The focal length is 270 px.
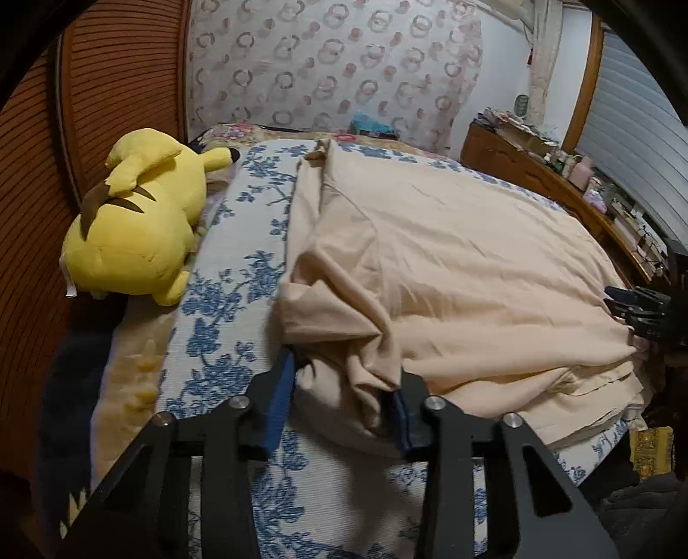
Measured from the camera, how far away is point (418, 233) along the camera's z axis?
0.633 ft

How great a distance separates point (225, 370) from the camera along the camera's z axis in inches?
4.50

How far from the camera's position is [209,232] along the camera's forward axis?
17.7cm

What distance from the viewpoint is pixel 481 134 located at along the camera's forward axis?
165.9 centimetres

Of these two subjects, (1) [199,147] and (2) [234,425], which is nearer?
(2) [234,425]

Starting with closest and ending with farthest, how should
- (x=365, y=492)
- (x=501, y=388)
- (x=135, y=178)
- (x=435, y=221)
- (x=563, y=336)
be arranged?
(x=365, y=492)
(x=501, y=388)
(x=563, y=336)
(x=435, y=221)
(x=135, y=178)

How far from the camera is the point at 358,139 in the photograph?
1250mm

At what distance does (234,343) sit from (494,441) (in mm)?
120

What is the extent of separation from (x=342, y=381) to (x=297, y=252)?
9.9 centimetres

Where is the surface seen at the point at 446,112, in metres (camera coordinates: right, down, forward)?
(0.874, -1.416, 1.662)

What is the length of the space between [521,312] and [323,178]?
0.205 metres

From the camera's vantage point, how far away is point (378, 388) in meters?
0.090

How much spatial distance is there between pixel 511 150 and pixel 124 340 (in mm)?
2168

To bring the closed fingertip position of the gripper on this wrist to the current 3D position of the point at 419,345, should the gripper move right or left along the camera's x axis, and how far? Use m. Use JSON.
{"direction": "right", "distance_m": 0.040}

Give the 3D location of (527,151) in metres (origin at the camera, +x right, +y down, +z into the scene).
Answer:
(1.273, -0.925, 1.264)

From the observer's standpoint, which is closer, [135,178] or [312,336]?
[312,336]

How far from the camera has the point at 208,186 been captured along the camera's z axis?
641mm

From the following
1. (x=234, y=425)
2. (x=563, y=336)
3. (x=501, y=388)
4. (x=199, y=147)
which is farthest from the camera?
(x=199, y=147)

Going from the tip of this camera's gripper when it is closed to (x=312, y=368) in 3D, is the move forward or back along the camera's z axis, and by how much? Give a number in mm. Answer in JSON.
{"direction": "back", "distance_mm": 25}

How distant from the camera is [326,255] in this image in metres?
0.131

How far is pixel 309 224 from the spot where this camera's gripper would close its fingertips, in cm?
10.8

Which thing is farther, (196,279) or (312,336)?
(196,279)

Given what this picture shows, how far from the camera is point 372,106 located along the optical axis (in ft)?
5.460

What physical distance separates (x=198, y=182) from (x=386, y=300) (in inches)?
20.56

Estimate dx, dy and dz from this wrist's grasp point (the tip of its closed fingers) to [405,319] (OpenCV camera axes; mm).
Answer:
(36, -18, 7)

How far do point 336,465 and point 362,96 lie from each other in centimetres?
214.4

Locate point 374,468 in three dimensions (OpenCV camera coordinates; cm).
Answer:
(1.6, 7.8, 9.5)
